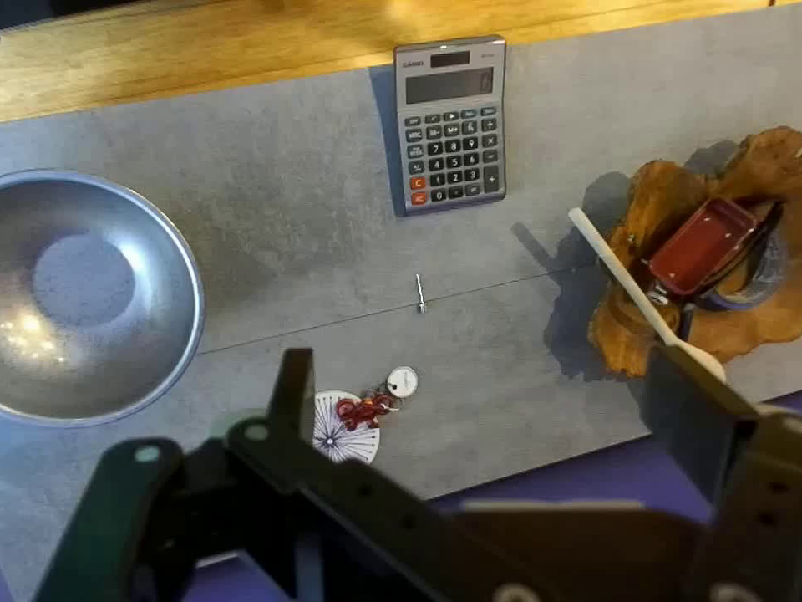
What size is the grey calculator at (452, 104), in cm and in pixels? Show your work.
True span ≈ 14.3 cm
Edges: (449, 41), (457, 206)
Span in the image = √((457 - 449)² + (206 - 41)²) = 165 px
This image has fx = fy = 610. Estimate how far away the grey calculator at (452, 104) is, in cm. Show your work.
Distance = focal length × true span / span in the image = 610 × 14.3 / 165 = 52.9 cm
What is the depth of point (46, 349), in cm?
50.6
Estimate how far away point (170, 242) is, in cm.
46.7
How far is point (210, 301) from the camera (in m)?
0.56
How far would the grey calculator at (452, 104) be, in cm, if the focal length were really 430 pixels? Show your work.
Distance = focal length × true span / span in the image = 430 × 14.3 / 165 = 37.3 cm
